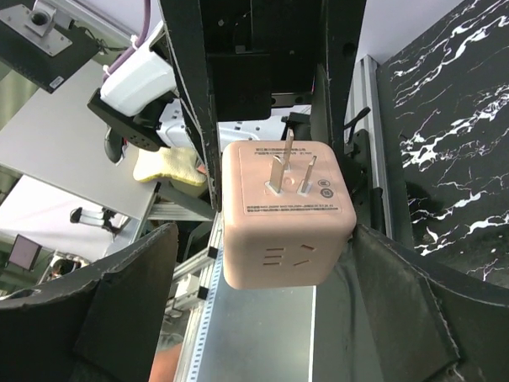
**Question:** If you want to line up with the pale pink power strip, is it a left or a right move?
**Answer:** right

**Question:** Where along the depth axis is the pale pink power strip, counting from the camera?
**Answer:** 133 mm

